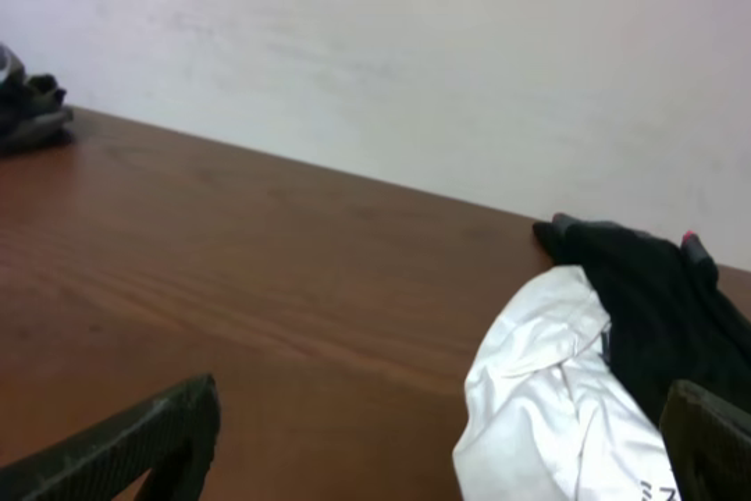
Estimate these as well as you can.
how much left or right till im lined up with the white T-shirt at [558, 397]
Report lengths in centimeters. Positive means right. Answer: 7.9
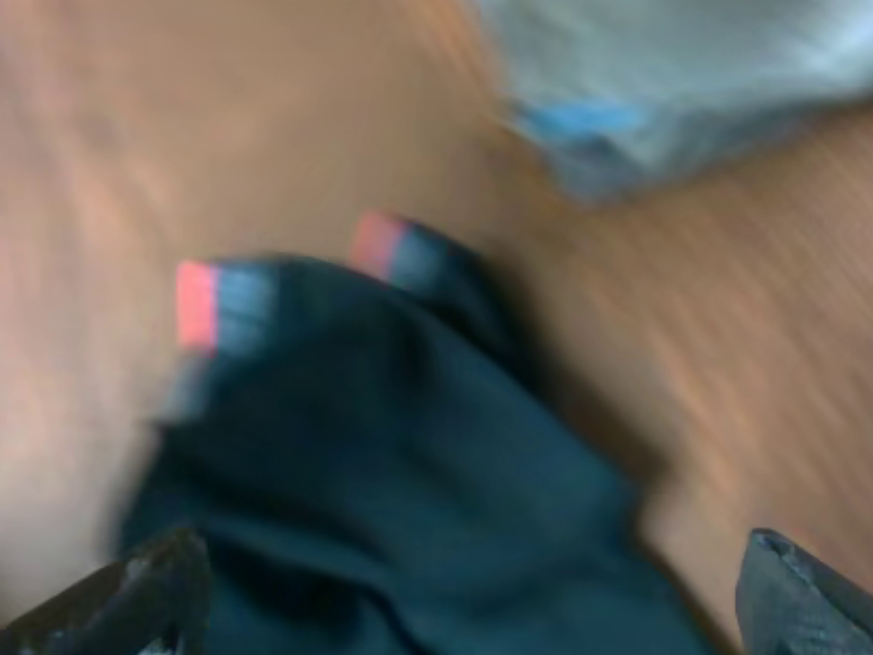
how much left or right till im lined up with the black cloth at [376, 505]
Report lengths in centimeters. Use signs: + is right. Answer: -3.8
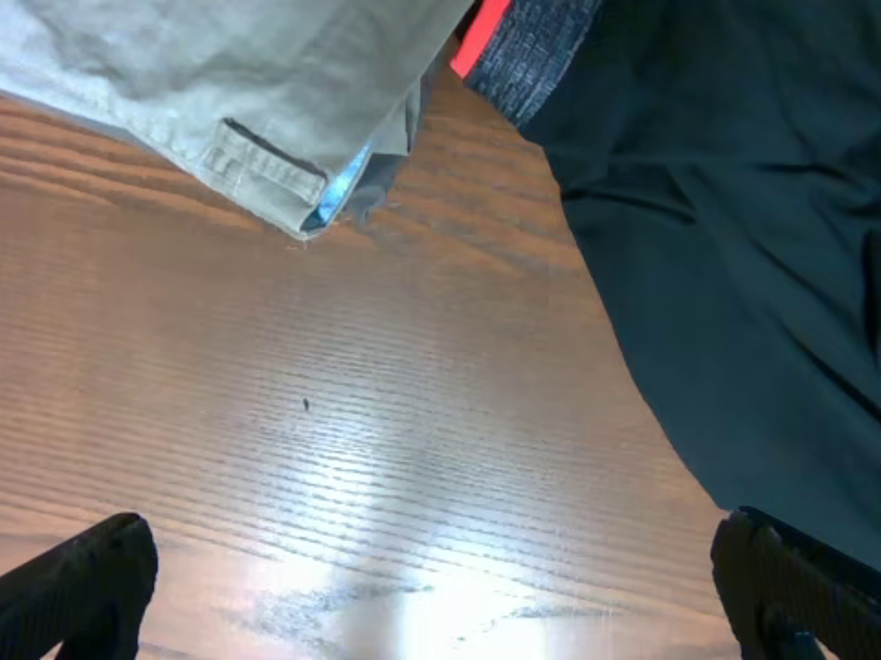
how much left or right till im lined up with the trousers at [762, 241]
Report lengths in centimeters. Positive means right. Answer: 16.5
